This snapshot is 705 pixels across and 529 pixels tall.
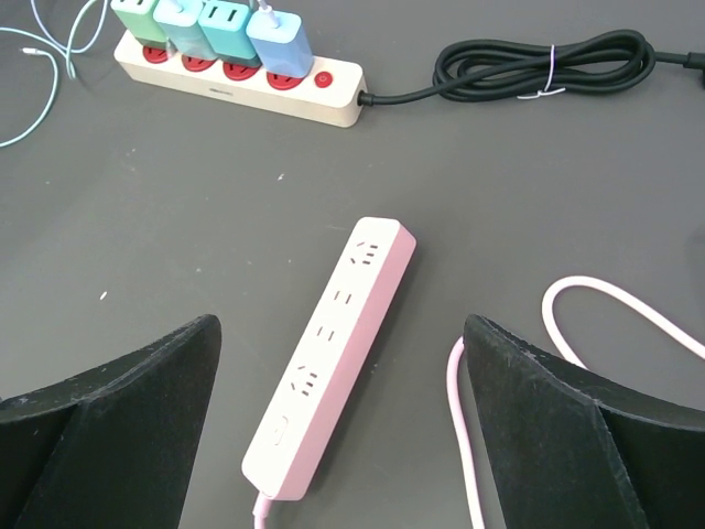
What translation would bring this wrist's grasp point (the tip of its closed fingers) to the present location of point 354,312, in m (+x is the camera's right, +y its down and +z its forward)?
(0.005, 0.010, 0.142)

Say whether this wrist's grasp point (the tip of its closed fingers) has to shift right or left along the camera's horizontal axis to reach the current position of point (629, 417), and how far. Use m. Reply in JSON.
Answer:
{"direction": "right", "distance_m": 0.049}

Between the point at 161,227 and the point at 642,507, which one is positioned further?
the point at 161,227

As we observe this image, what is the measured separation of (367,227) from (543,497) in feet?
0.805

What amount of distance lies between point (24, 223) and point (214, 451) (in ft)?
0.955

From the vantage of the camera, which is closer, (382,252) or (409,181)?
(382,252)

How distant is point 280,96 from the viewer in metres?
0.372

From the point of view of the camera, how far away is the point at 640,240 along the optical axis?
316mm

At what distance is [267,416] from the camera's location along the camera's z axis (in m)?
0.295

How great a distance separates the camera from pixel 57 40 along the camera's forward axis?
18.68 inches

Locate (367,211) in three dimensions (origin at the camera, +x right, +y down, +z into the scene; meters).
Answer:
(0.012, -0.047, 0.357)

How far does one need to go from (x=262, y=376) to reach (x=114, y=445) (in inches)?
10.06

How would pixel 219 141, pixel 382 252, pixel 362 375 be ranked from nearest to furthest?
pixel 382 252 → pixel 362 375 → pixel 219 141

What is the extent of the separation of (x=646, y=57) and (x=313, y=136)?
27.0 cm

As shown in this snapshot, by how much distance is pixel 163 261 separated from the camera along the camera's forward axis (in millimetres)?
374

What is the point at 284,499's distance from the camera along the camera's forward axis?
0.274 meters

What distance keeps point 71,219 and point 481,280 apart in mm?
375

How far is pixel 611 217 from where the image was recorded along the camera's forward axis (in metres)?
0.324

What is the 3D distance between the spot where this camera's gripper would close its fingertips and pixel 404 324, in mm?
183

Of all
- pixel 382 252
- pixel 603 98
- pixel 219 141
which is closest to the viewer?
pixel 382 252

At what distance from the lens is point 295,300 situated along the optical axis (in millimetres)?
345

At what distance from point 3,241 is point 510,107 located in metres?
0.482

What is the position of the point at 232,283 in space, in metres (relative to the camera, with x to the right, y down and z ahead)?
(-0.099, 0.013, 0.357)

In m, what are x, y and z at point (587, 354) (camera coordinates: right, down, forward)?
(0.164, 0.060, 0.299)

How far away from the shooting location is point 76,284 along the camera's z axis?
381mm

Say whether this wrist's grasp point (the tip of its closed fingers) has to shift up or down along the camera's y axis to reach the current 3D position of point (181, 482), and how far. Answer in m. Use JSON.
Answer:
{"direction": "down", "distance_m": 0.038}

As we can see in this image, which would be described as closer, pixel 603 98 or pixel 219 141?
pixel 603 98
